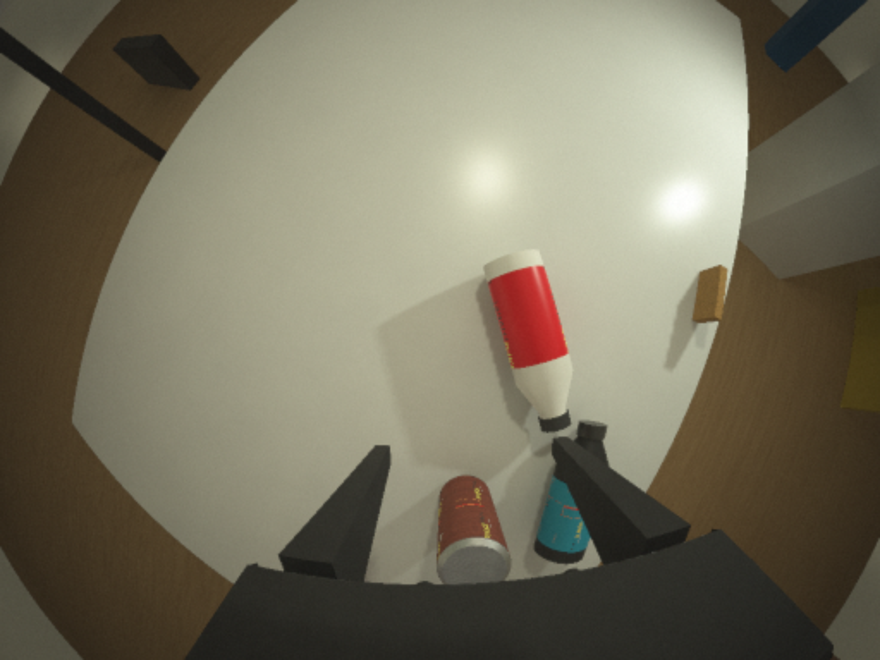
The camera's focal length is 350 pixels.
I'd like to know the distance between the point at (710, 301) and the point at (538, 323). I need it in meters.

0.226

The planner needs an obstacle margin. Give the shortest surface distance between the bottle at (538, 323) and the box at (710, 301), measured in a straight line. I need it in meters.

0.183

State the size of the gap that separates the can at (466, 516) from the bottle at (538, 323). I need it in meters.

0.078

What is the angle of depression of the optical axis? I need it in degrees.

87

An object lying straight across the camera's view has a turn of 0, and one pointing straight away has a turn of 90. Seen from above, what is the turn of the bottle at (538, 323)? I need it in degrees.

75

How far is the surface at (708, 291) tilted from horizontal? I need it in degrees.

89

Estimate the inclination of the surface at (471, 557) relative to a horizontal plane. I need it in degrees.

0

